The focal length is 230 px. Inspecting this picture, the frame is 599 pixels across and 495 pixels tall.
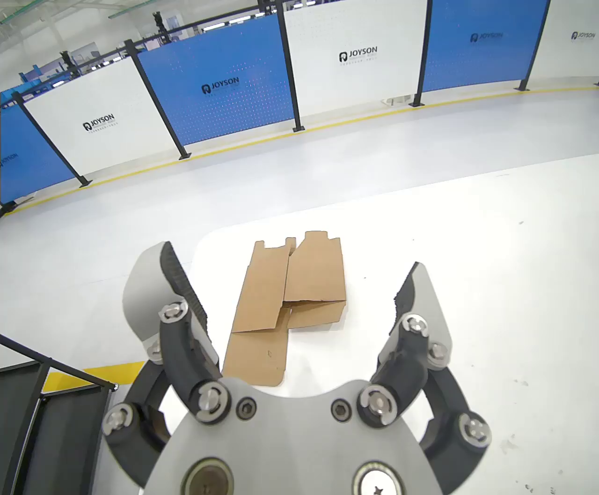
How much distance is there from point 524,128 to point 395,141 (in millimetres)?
1226

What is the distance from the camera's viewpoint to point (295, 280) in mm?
316

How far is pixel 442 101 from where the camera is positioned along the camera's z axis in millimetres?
2514

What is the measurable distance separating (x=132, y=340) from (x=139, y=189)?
1.742 m

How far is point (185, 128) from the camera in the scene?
2.448m

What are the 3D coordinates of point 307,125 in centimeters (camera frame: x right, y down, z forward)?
(18.5, -147.3, 255.0)

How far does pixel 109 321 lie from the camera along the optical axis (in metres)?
1.127

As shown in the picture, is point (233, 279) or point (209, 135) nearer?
point (233, 279)

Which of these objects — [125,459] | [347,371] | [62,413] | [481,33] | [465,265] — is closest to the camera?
[125,459]

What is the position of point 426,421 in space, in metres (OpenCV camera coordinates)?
(0.129, 0.159, 0.203)

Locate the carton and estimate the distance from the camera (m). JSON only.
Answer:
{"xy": [290, 291], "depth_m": 0.305}

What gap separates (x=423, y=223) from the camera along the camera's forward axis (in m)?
0.376

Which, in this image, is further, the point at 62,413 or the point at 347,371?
the point at 62,413

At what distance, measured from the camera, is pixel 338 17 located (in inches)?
75.00

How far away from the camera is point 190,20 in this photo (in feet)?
9.906

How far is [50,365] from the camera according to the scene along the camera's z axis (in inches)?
23.36

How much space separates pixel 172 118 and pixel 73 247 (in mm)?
1637

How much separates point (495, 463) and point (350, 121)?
2894 mm
